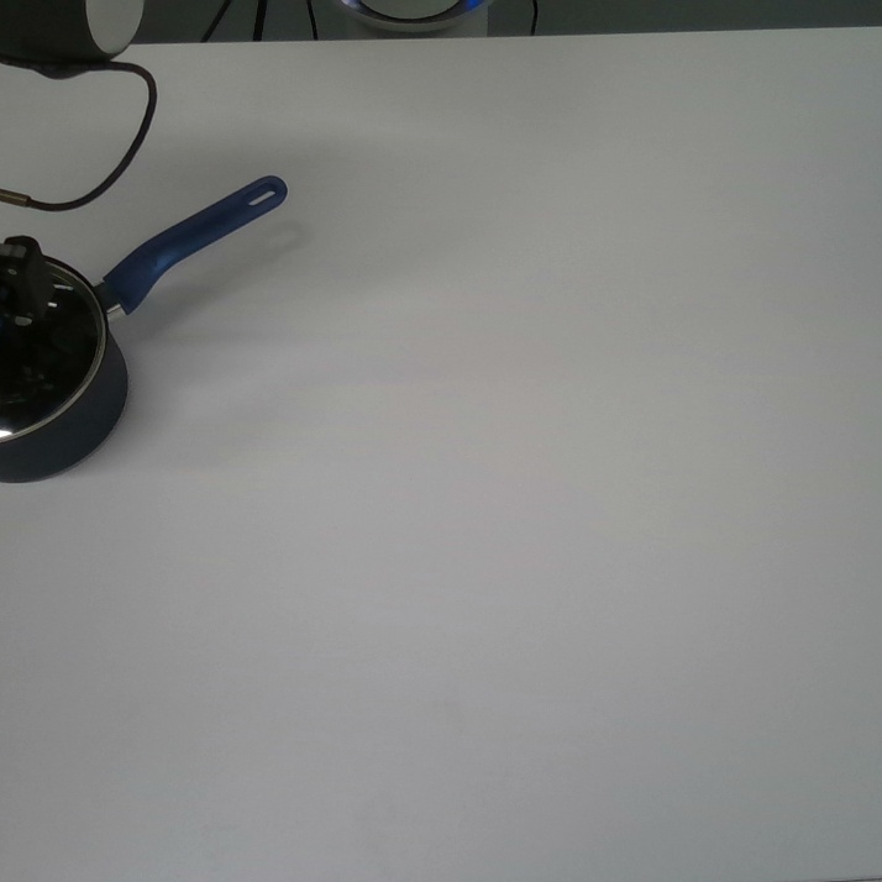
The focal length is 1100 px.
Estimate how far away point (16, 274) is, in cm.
72.0
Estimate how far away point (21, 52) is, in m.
0.593
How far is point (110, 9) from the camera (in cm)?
59.0
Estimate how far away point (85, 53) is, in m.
0.601
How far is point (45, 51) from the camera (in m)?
0.589
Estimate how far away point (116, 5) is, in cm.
59.3
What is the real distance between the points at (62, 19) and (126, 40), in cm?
4.5
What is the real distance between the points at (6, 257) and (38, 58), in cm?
17.2
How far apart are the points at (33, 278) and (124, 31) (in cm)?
20.2
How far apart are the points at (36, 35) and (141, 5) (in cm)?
6.5
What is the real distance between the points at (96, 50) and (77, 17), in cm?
2.5
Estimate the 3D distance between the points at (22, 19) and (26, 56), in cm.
2.5
